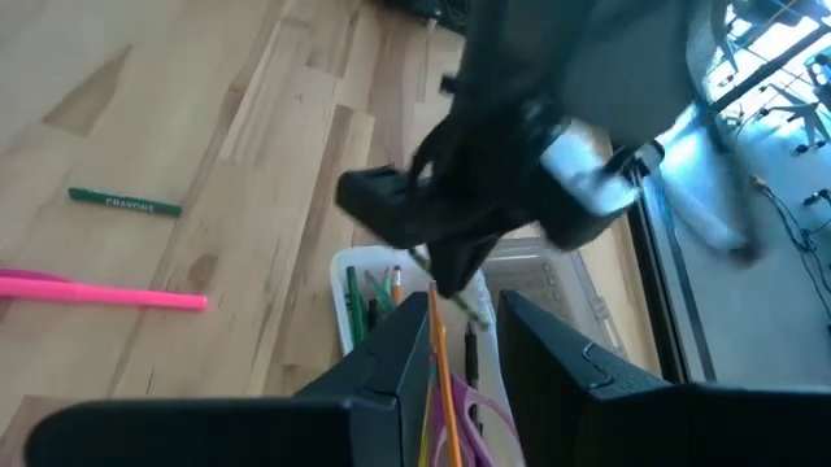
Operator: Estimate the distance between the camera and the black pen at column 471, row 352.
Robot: ~368 mm
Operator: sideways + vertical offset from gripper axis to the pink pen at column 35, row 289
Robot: left by 258 mm, down by 71 mm
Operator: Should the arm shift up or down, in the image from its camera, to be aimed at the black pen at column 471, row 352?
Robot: down
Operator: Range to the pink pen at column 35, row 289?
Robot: ~266 mm
